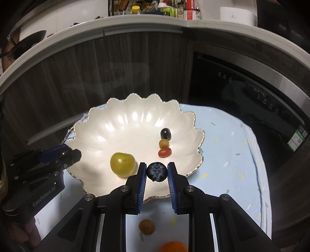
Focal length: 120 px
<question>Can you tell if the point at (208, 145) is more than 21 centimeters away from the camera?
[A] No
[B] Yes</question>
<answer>[B] Yes</answer>
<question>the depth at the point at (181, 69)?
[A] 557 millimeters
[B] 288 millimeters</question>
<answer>[A] 557 millimeters</answer>
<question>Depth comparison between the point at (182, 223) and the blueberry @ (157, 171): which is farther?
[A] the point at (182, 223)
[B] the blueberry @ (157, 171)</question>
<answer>[A] the point at (182, 223)</answer>
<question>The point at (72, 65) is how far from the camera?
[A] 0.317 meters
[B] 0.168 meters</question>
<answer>[A] 0.317 meters</answer>
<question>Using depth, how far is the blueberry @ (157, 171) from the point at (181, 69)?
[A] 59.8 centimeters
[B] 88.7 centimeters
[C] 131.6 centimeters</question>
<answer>[A] 59.8 centimeters</answer>
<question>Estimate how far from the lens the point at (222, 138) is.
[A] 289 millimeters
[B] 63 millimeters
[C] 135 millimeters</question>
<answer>[A] 289 millimeters</answer>
